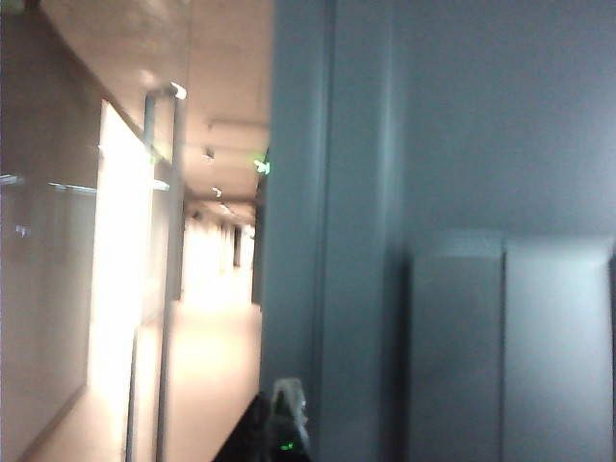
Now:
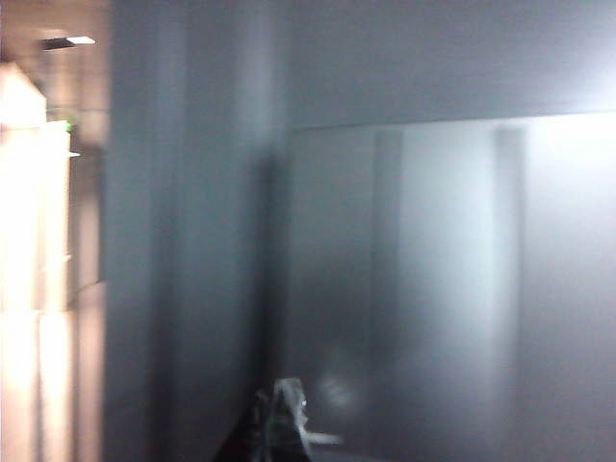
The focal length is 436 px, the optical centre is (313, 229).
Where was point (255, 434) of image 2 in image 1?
on the gripper
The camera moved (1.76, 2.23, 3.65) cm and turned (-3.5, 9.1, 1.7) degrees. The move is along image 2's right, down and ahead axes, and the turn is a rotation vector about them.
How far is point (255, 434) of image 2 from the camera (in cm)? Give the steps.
Match in image 1: it moves with the camera, so can't triangulate
Depth by eye ≈ 8.4 cm
